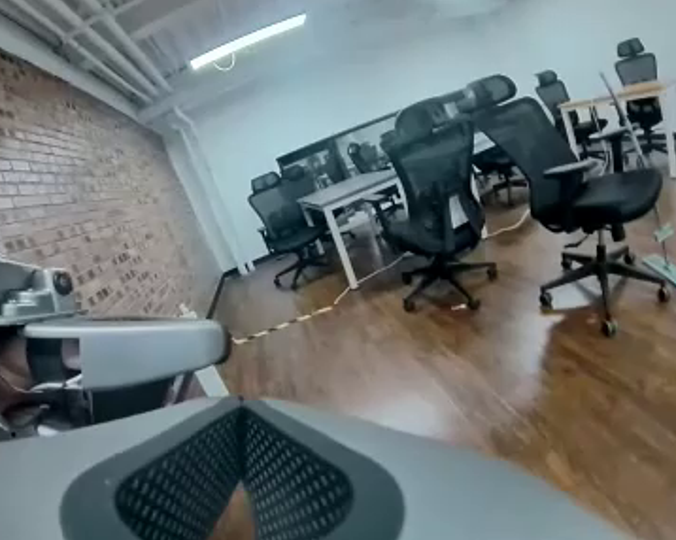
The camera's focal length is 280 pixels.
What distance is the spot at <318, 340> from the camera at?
Estimated at 1827 mm.

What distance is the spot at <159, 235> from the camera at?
Estimated at 2046 mm.

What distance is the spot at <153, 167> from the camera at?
Estimated at 2427 mm.

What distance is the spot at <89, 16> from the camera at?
Estimated at 873 mm.

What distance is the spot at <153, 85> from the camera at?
Estimated at 2131 mm.

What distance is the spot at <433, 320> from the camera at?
Estimated at 1673 mm.

